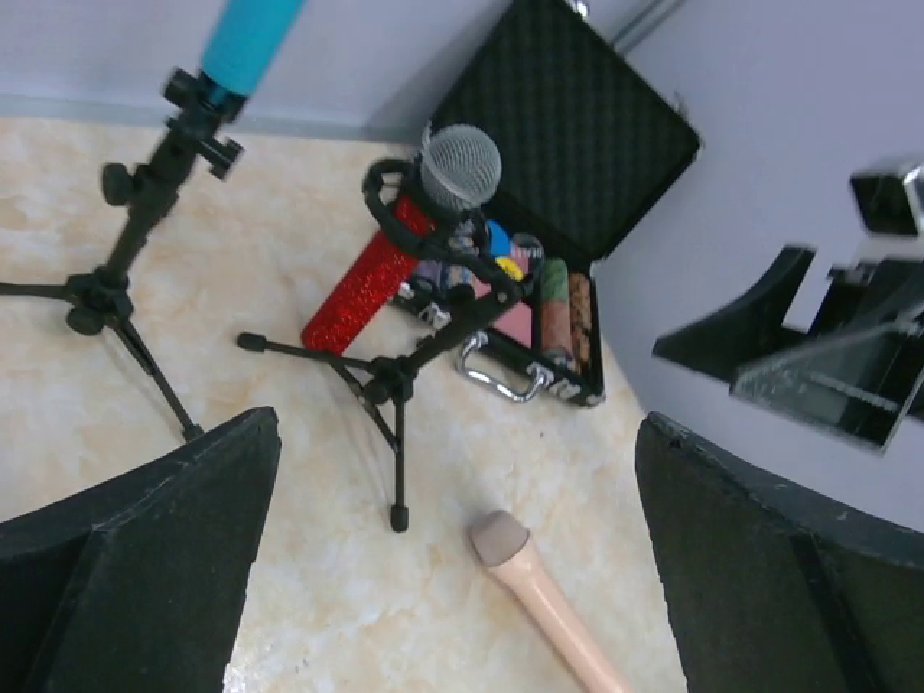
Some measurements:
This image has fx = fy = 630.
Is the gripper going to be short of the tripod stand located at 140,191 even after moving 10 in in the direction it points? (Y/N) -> N.
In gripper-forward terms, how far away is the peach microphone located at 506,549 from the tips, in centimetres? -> 12.5 cm.
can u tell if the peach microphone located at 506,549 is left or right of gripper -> Right.
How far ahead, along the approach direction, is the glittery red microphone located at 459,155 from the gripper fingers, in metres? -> 0.263 m.
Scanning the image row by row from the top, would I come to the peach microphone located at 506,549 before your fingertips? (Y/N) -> N.
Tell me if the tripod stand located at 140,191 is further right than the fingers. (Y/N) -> N.
